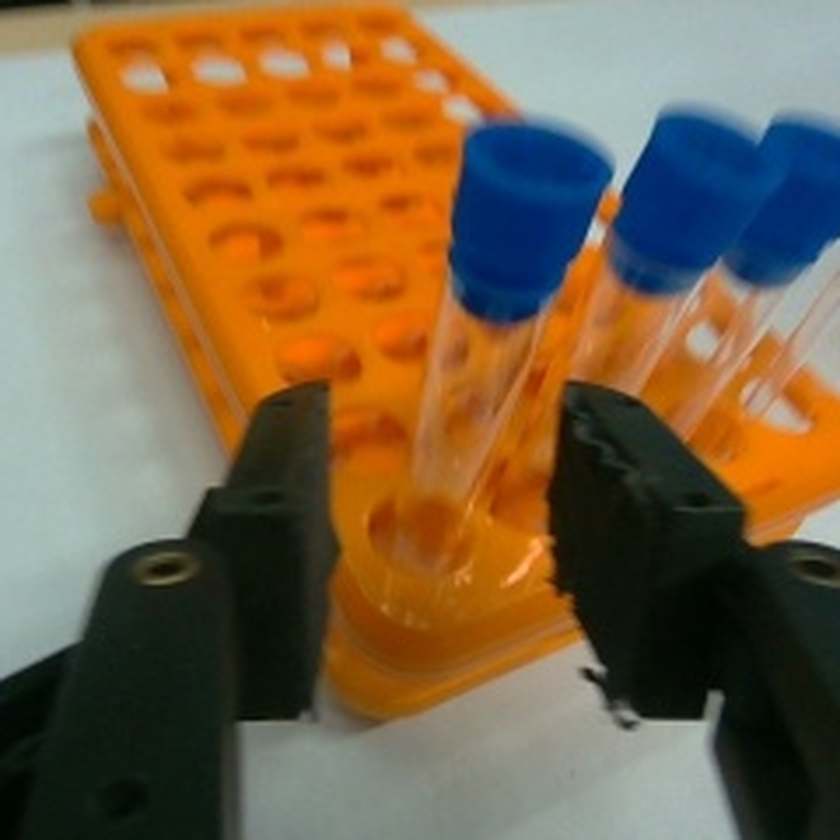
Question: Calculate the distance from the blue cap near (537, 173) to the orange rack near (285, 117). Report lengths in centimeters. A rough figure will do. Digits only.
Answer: 18

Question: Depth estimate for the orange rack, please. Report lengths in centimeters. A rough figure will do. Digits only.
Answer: 23

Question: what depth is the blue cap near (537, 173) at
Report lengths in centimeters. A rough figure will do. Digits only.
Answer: 7

